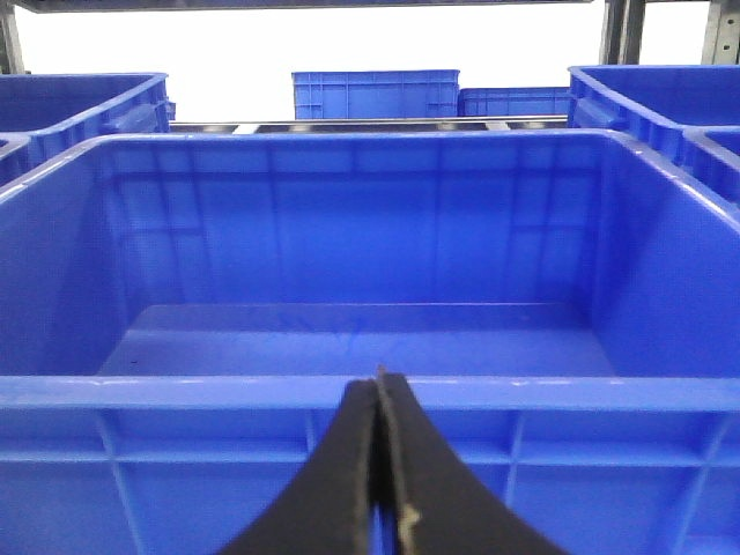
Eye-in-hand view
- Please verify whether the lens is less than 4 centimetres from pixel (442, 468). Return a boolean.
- false
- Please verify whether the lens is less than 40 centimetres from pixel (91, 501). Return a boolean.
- true
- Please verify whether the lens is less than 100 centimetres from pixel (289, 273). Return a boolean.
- true
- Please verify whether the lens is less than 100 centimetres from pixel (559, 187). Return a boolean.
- true
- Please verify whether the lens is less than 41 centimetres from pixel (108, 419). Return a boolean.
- true
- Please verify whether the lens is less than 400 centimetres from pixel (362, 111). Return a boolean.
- true
